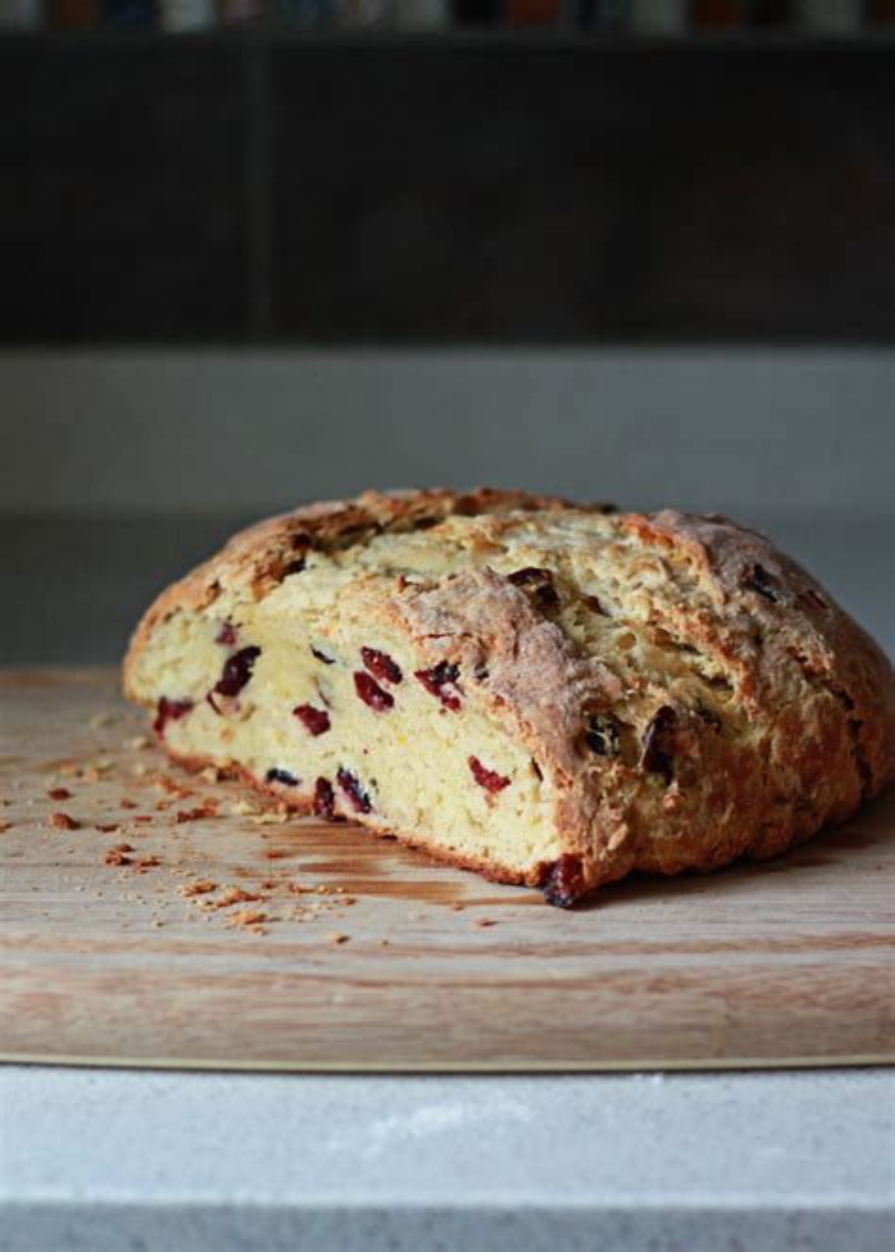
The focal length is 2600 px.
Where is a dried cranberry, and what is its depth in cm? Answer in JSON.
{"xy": [659, 743], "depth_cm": 64.8}
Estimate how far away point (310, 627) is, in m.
0.70
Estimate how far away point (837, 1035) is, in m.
0.59
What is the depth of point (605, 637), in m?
0.68
